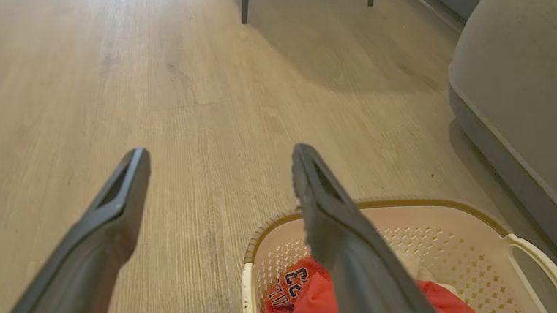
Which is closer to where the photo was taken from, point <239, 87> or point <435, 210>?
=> point <435, 210>
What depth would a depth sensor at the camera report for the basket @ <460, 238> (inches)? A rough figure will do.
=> about 19 inches
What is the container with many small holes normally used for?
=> Holding or carrying laundry
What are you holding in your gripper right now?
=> Nothing, the gripper is open and empty
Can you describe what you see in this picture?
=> Two dark gripper fingers are open above a wood-look floor, with a beige perforated basket holding red fabric at the lower right and a grey upholstered piece of furniture on the right.
